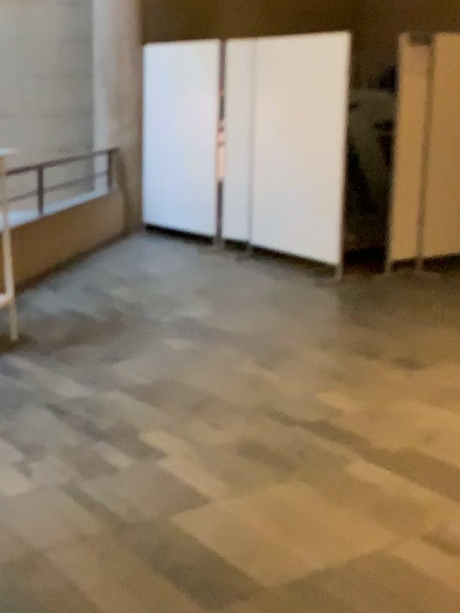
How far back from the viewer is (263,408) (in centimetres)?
473

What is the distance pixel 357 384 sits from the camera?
5.08m

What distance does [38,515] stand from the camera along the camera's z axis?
3.57 metres

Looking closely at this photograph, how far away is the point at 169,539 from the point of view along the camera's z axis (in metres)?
3.45

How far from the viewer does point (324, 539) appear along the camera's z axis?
11.5ft
